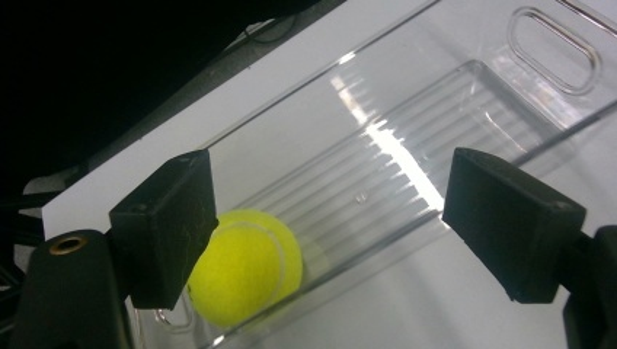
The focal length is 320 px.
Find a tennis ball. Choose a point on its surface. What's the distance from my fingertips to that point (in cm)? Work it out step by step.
Where the fingertips would meet: pixel (333, 192), depth: about 11.2 cm
Tennis ball: pixel (248, 271), depth: about 15.8 cm
Forward = object depth - fingertip depth = 15.8 - 11.2 = 4.6 cm
Right of the fingertips: about -3.9 cm
Down from the fingertips: about 4.2 cm
Straight-line distance = sqrt(forward^2 + right^2 + down^2) = sqrt(4.6^2 + (-3.9)^2 + 4.2^2) = 7.3 cm
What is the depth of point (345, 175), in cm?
22.6
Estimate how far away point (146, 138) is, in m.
0.306
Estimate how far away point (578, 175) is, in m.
0.184
